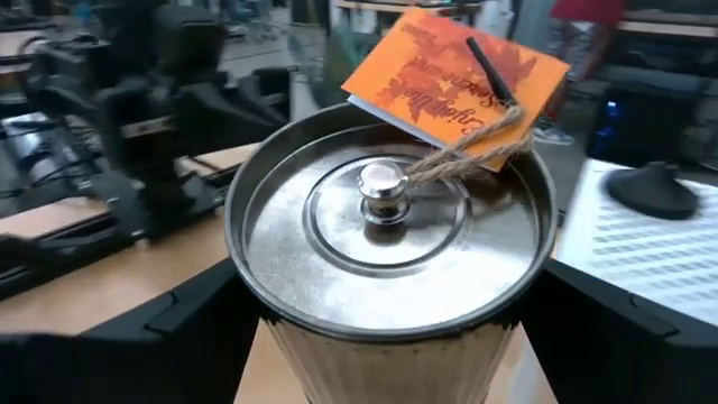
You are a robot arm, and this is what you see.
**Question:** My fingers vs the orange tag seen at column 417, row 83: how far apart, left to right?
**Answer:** 7 mm to the right

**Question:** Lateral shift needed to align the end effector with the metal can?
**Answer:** 3 mm to the left

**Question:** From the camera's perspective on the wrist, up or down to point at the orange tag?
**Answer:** Up

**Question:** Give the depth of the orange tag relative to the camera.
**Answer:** 106 mm

